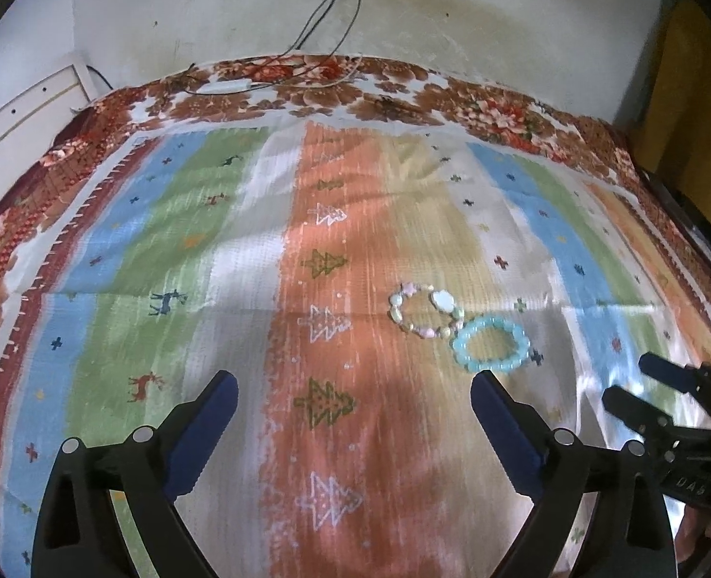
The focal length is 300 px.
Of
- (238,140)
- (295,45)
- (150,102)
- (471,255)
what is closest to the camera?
(471,255)

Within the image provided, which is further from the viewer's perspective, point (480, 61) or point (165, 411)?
point (480, 61)

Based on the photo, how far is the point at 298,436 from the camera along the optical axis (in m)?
0.177

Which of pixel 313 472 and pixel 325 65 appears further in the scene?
pixel 325 65

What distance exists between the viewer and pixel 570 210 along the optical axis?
0.428 m

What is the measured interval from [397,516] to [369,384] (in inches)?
3.88

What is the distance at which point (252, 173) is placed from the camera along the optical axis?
365 mm

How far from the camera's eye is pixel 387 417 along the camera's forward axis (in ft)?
0.639

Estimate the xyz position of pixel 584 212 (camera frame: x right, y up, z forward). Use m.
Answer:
(0.447, 0.151, 0.442)

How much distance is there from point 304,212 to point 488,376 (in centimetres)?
27.4

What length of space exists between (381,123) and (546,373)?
51.7cm

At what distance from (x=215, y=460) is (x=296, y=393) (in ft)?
0.247

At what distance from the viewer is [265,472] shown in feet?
0.514

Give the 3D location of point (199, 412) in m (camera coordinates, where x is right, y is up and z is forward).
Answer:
(-0.048, -0.038, 0.078)

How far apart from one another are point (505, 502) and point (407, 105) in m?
0.733

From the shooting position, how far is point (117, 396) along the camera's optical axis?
167 mm

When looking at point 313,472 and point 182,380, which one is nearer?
point 313,472

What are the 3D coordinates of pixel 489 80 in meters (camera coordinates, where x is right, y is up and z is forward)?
(0.437, 0.680, 0.726)

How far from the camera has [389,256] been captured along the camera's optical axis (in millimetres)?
292

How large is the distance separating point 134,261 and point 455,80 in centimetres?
89.4

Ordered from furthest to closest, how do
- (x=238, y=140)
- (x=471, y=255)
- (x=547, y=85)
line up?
(x=547, y=85) > (x=238, y=140) > (x=471, y=255)

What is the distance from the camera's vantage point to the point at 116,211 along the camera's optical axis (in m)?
0.302

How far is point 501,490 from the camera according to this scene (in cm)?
16.0
